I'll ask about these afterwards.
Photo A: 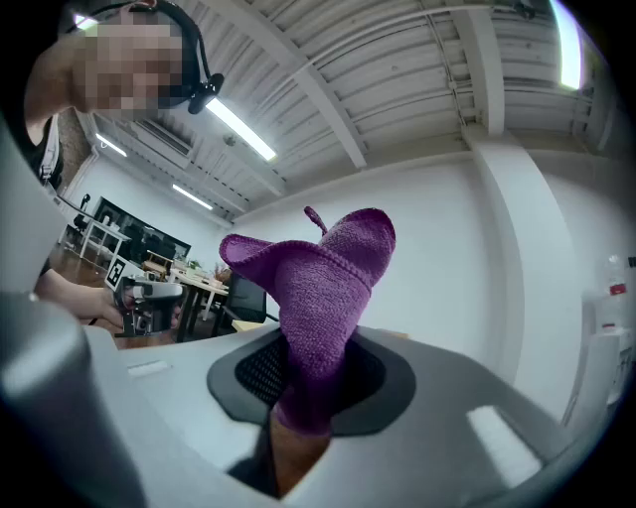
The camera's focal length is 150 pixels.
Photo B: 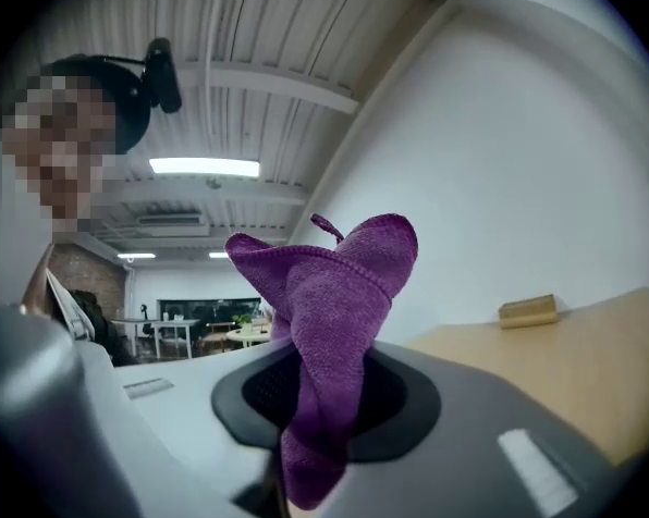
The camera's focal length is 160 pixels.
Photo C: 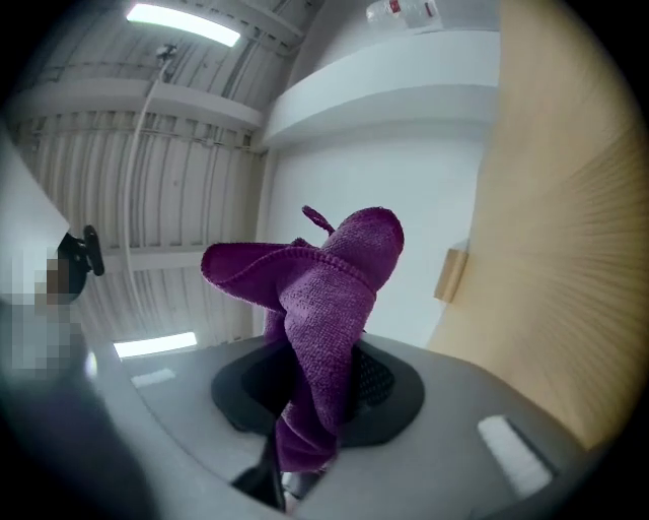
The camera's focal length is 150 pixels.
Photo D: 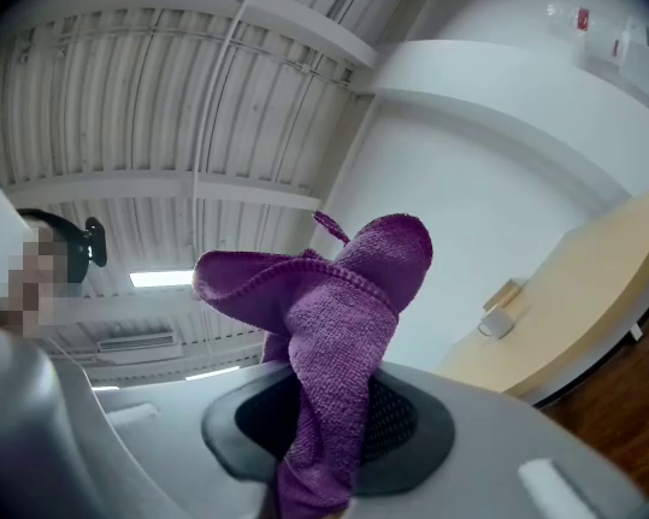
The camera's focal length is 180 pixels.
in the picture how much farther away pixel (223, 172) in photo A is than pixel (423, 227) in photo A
It's 1.64 metres farther away.
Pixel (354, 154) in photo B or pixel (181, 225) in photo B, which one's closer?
Going with pixel (354, 154) in photo B.
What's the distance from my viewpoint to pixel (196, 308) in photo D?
It's about 2.32 metres away.
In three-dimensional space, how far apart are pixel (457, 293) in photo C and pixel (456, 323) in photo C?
They're about 0.15 metres apart.
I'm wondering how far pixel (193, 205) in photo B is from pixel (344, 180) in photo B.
Around 2.78 metres.
